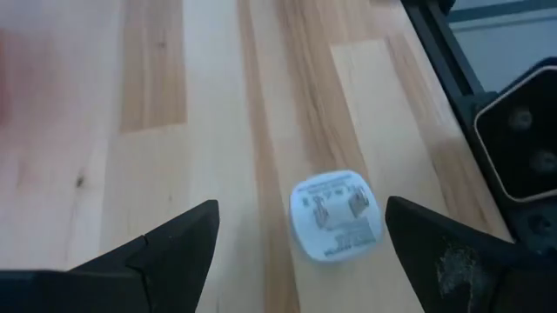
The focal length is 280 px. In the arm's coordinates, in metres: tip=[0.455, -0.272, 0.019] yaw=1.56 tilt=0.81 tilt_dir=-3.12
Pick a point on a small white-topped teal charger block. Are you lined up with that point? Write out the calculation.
Small white-topped teal charger block: at (335, 214)
Going straight down, the gripper lands at: (306, 208)
Error right in the picture: about 0.009 m
Error up in the picture: about -0.006 m
Picture right, in the arm's axes = (cos(yaw), sin(yaw)) = (cos(1.56), sin(1.56)) = (0.011, 1.000)
Picture up, in the arm's axes = (-sin(yaw), cos(yaw)) = (-1.000, 0.011)
Move = error right * picture right + error up * picture up = 0.009 * (0.011, 1.000) + (-0.006) * (-1.000, 0.011) = (0.006, 0.009) m
Target = tip + move = (0.455, -0.272) + (0.006, 0.009) = (0.461, -0.263) m
Length of the move = sqrt(0.006^2 + 0.009^2) = 0.011 m
Lined up (within 0.02 m)? 0.011 < 0.02, so yes
